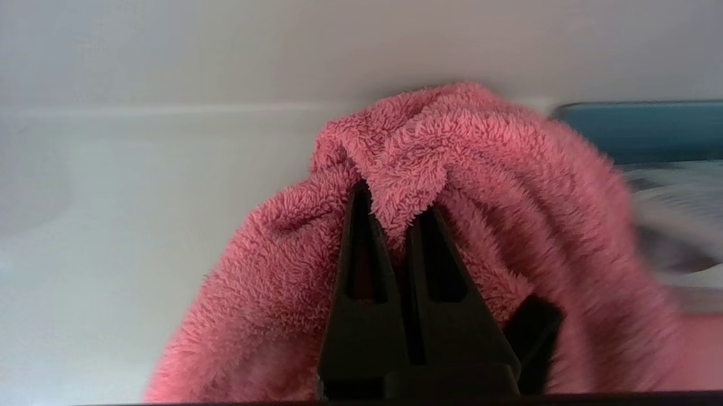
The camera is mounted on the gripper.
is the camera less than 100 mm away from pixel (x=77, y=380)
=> No.
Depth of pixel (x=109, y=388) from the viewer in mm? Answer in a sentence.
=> It's roughly 220 mm from the lens.
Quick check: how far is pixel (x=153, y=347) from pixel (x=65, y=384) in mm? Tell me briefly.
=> Estimated: 60 mm.
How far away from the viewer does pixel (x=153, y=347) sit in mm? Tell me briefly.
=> Roughly 218 mm from the viewpoint.
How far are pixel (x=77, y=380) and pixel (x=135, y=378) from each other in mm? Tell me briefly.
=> Somewhere around 35 mm.
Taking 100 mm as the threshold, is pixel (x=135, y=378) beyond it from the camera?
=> Yes.
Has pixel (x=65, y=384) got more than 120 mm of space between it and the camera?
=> Yes.
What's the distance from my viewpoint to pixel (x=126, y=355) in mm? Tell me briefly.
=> Looks like 218 mm.
